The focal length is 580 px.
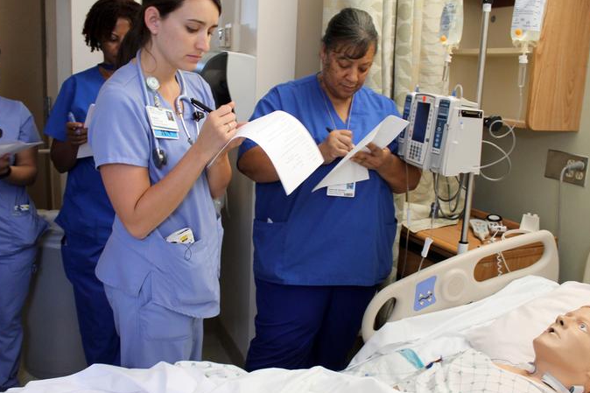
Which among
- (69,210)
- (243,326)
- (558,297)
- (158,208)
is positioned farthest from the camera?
(243,326)

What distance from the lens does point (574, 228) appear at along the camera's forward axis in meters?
2.20

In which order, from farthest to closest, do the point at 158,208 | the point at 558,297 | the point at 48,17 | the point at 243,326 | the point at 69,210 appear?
the point at 48,17 → the point at 243,326 → the point at 69,210 → the point at 558,297 → the point at 158,208

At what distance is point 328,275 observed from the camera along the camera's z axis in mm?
1890

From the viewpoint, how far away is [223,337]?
115 inches

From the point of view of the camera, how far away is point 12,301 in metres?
2.14

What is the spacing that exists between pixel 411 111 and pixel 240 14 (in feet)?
3.44

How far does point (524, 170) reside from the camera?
2.43 meters

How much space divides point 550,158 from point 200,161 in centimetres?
158

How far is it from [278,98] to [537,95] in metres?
0.94

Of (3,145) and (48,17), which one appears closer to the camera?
(3,145)

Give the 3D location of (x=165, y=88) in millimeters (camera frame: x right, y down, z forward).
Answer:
(-327, -271, 1448)

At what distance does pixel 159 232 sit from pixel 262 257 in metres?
0.61

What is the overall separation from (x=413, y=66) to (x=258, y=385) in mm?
1498

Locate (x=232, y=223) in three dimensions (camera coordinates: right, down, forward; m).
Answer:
(-0.30, 0.13, 2.72)

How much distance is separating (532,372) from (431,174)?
3.98 ft

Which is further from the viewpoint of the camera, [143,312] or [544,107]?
[544,107]

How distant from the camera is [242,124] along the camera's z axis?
4.80 feet

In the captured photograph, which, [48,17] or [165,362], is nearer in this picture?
[165,362]

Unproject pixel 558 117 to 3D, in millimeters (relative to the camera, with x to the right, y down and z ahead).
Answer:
(962, -288, 2139)

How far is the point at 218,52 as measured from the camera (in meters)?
2.39

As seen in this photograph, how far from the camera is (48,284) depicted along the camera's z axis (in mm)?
2337

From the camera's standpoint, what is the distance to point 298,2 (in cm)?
242
